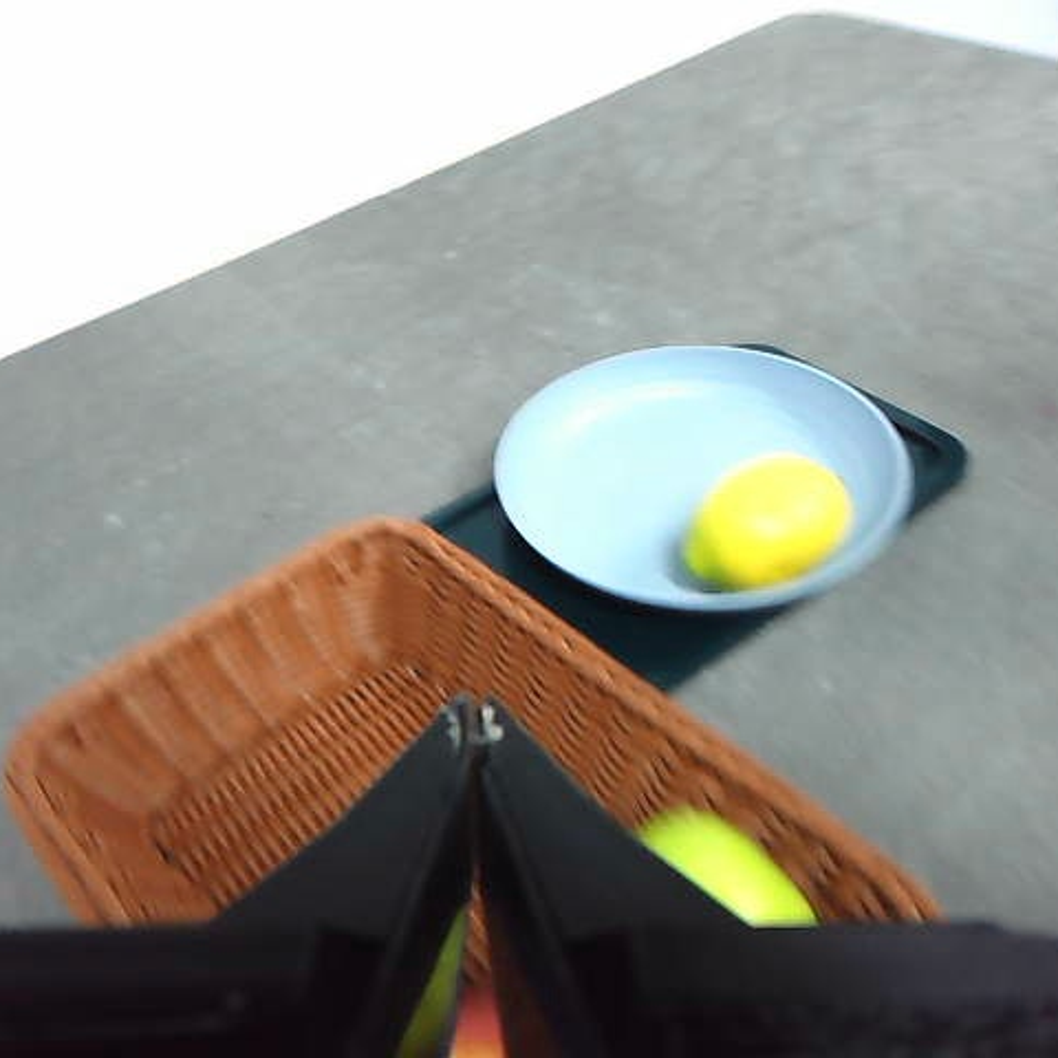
**Question:** If the lemon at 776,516 slid sideways at a constant speed, which way, right or left, would get it out of the photo later?
(A) right
(B) left
**Answer:** (B) left

**Question:** In top-left-origin pixel coordinates, would checking whether the y of the lemon is below the y of the green fruit at 699,843 numerically return true?
(A) yes
(B) no
**Answer:** (A) yes

**Question:** Assuming grippers parked at each side edge of the image and the closer one picks things up, will the right gripper pick up the basket at 179,772?
(A) yes
(B) no
**Answer:** (B) no

**Question:** Moving straight from the camera at a steady speed, which of the green fruit at 699,843 or the lemon would be reached sooner?
(A) the green fruit
(B) the lemon
**Answer:** (A) the green fruit

